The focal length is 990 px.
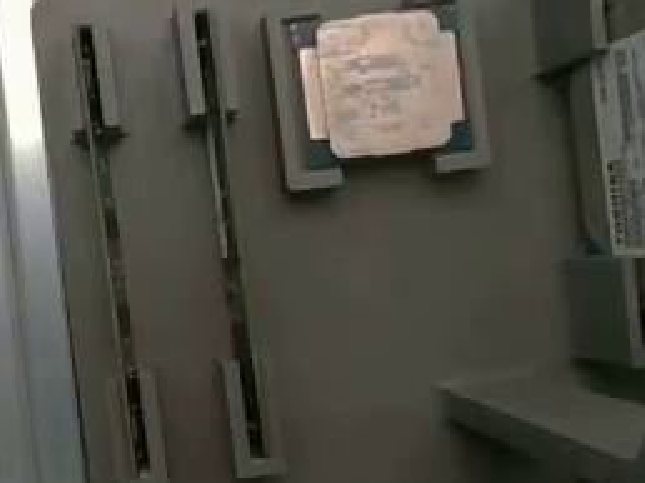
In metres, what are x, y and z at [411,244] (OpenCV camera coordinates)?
(0.027, 0.001, 0.327)

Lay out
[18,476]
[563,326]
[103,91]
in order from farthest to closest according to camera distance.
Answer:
[563,326]
[18,476]
[103,91]

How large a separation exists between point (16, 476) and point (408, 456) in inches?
5.06

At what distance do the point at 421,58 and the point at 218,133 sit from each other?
6.8cm

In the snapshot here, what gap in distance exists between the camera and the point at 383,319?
0.33 metres

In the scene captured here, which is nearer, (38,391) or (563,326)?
(38,391)

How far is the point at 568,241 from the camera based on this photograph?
338 millimetres

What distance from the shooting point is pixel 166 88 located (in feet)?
1.03

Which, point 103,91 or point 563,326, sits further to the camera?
point 563,326

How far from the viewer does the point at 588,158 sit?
32.5 centimetres

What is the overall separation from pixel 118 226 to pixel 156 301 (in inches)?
1.06

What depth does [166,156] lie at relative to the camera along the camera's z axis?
0.31 metres

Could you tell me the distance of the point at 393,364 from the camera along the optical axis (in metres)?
0.33

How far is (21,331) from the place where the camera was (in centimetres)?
31.2

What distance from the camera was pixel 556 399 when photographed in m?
0.29

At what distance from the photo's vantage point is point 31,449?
12.28 inches

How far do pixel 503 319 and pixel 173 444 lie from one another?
114 millimetres

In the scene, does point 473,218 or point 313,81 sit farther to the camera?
point 473,218

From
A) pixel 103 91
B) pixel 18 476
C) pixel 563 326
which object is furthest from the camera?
pixel 563 326

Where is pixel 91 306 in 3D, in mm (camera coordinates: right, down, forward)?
(-74, 21, 309)

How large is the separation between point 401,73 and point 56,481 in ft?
0.56

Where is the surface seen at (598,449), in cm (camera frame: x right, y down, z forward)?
(6.0, 4.6, 22.9)
